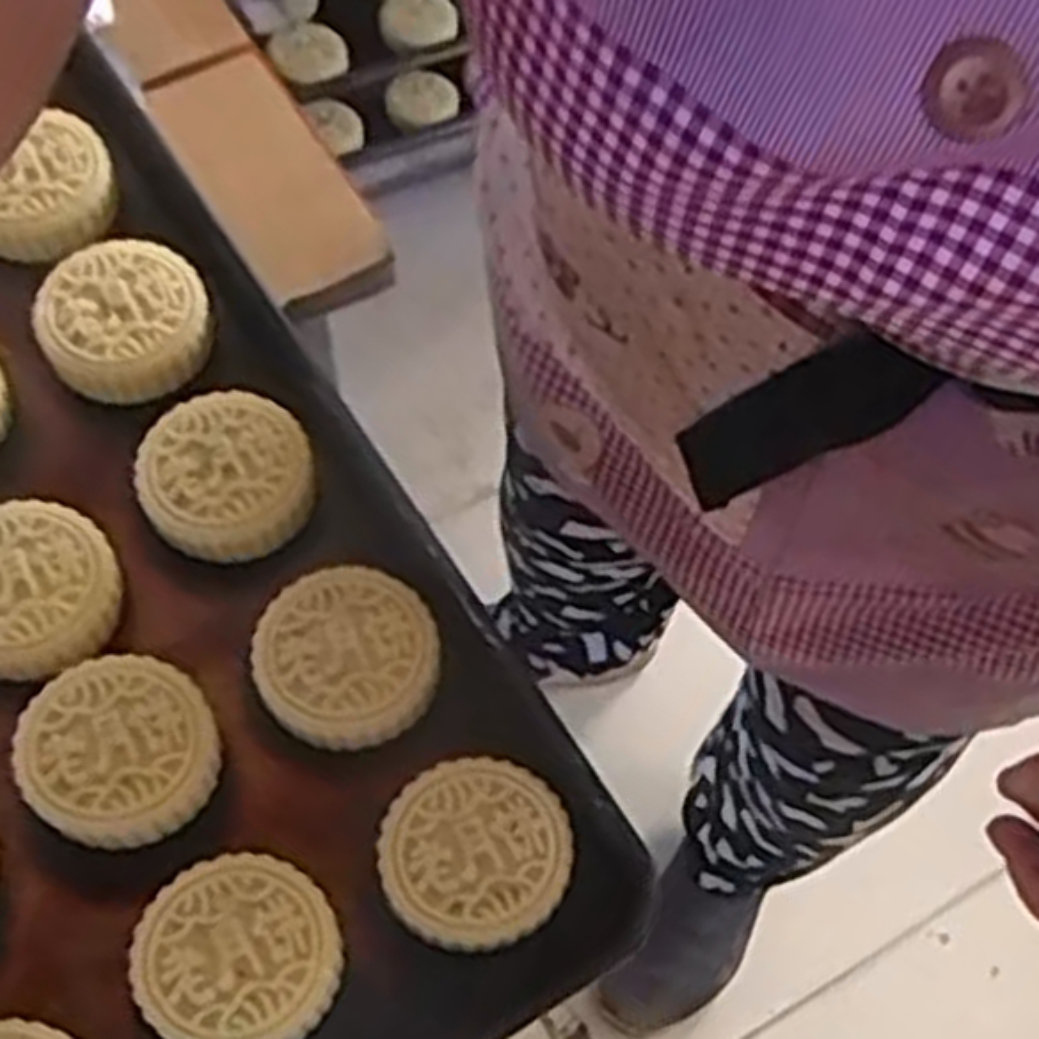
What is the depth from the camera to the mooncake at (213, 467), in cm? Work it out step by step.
Edge pixels: (133, 477), (315, 477)
True span across the line of sight ≈ 7.7 cm
Span in pixels = 315 - 133 = 182 px
Focal length ≈ 1320 px
Distance from the camera = focal length · true span / span in pixels = 1320 · 7.7 / 182 = 55.8 cm
